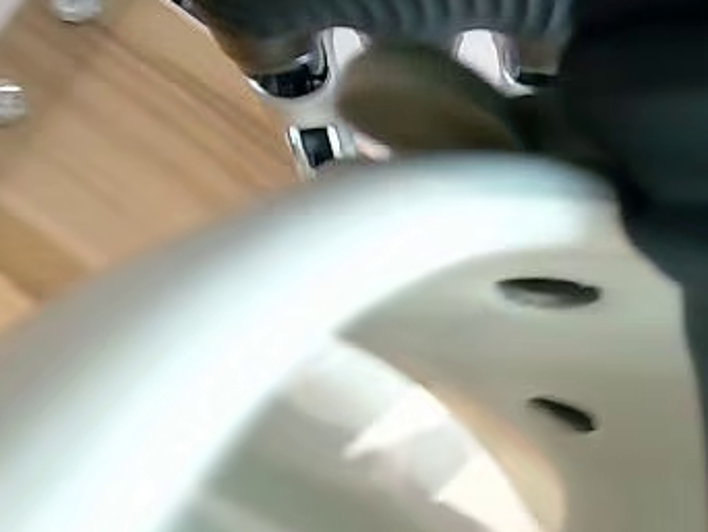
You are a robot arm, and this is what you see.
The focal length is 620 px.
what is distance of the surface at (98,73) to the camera Its depth is about 5.7 inches.
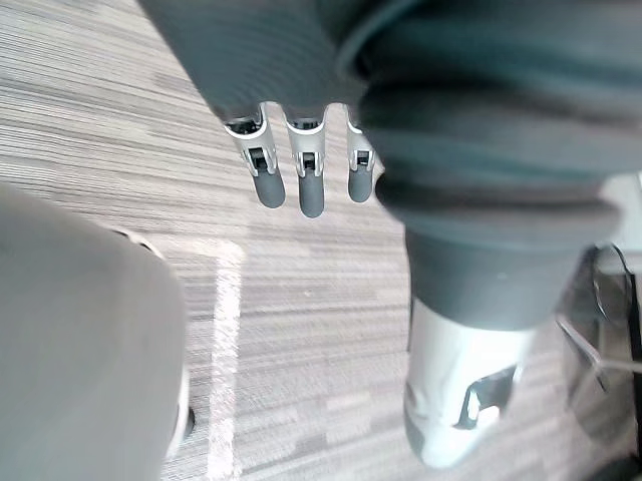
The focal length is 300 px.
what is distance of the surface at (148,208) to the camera Its depth is about 19.6 inches.
